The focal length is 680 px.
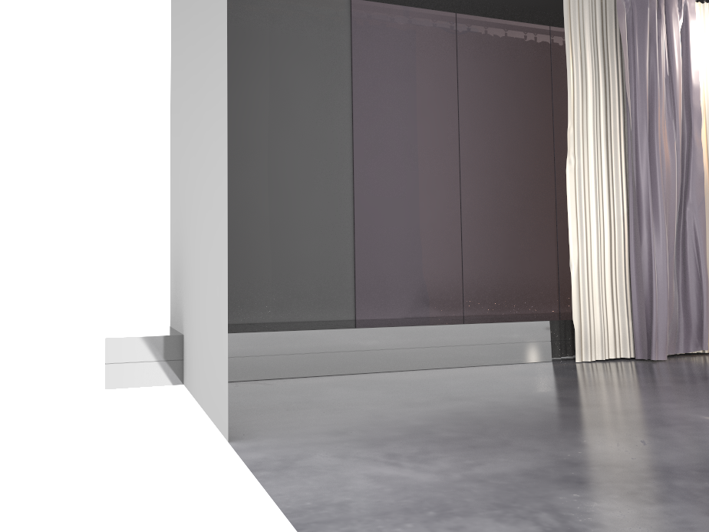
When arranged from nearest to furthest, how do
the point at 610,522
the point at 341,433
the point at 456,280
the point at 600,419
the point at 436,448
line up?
the point at 610,522, the point at 436,448, the point at 341,433, the point at 600,419, the point at 456,280

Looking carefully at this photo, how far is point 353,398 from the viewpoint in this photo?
11.6ft

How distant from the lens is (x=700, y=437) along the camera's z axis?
99.9 inches

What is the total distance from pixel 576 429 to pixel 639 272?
8.54ft

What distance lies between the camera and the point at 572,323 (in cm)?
510

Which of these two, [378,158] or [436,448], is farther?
[378,158]

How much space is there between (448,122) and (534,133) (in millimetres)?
891

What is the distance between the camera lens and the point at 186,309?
3.99m

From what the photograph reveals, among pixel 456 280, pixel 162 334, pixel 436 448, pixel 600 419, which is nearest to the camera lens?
pixel 436 448

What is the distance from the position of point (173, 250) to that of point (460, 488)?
3341 millimetres

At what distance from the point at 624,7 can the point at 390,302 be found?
9.53 feet

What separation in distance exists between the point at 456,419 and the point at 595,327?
245 centimetres

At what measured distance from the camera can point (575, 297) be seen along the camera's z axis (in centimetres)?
493

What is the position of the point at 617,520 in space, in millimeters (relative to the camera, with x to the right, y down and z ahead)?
(645, 623, 1688)

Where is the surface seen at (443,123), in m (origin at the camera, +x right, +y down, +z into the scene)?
(0.79, -1.25, 5.92)

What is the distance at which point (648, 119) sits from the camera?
16.6 ft

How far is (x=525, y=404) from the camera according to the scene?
3.28m

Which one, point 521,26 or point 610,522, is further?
point 521,26

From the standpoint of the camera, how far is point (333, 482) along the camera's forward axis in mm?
2050

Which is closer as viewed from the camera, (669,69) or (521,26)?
(669,69)

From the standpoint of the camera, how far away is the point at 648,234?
4982 millimetres

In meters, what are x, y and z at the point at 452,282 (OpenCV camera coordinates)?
(0.85, 0.15, 5.90)

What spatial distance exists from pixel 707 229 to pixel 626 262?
0.85 m
